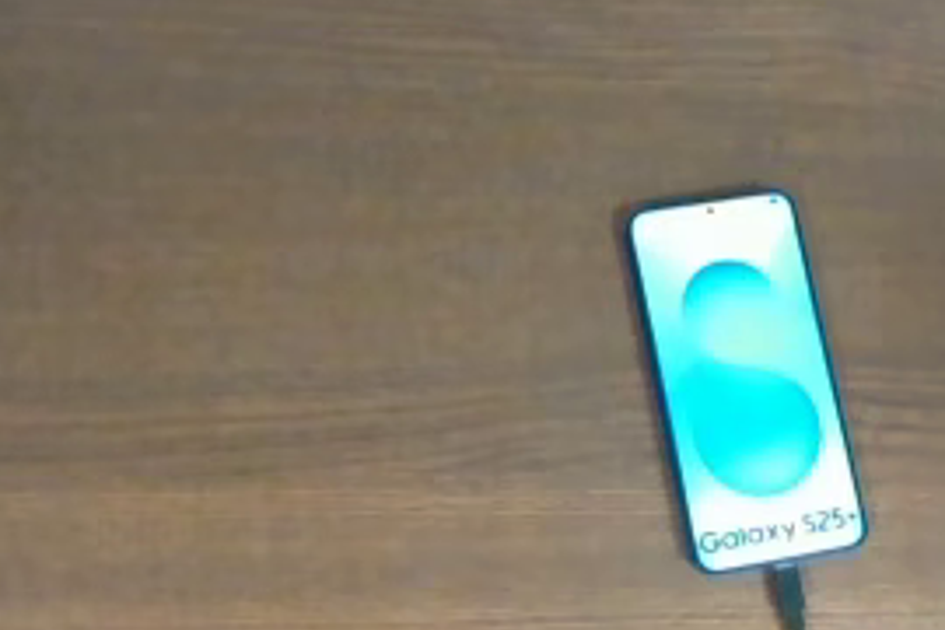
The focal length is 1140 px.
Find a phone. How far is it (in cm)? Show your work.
Location: (722, 264)
Opposite edges: (707, 200), (784, 563)
Span in the image = sqrt((784 - 707)^2 + (563 - 200)^2) = 371 px
True span ≈ 16.0 cm
Depth = focal length * true span / span in the image = 1140 * 16.0 / 371 = 49.2 cm
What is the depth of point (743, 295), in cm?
49.1
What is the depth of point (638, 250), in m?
0.489
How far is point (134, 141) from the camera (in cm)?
47.8
